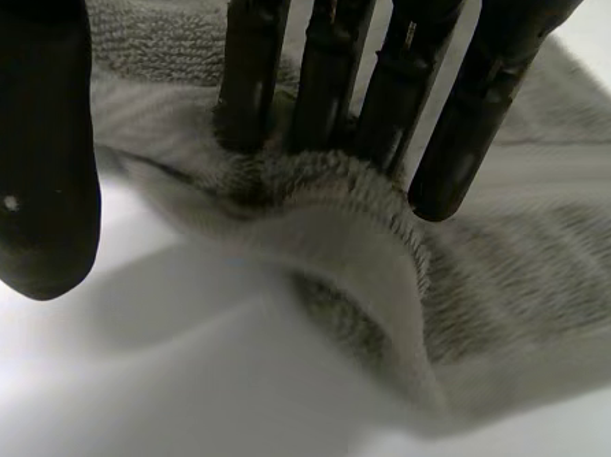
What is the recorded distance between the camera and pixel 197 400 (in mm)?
266

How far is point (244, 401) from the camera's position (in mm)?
270

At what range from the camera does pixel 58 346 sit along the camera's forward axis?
26.1cm

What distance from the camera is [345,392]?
28.6 cm

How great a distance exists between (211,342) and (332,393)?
69mm

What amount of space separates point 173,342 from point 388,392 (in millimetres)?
117

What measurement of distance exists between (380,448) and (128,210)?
19.1 centimetres

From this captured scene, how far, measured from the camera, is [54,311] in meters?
0.27

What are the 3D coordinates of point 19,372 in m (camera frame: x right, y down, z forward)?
(-0.140, 0.071, 0.250)

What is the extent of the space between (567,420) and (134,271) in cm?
25.4

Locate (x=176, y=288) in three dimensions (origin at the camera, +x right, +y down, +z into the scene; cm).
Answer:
(-7.2, 3.3, 29.3)

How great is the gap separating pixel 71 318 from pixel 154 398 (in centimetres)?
6.1

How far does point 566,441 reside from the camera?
0.30m

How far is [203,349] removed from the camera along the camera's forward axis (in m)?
0.28

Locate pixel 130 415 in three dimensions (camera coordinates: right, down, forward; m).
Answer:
(-0.085, 0.092, 0.254)

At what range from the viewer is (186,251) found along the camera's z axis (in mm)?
306

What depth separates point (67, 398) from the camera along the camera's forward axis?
0.822 ft

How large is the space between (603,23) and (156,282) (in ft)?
1.53
